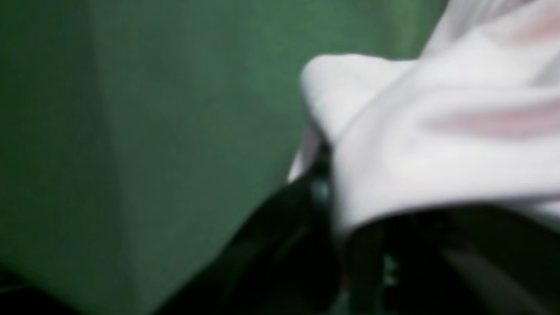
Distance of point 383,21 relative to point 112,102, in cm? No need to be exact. Estimated: 13 centimeters.
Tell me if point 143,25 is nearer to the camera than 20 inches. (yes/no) Yes
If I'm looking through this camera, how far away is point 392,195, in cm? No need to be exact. Around 10 centimeters.
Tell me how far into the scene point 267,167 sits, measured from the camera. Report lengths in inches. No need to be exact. The camera is 7 inches from point 267,167.
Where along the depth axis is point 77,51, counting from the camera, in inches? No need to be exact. It's 9 inches away.
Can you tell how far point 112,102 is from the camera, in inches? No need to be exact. I'd say 8 inches.
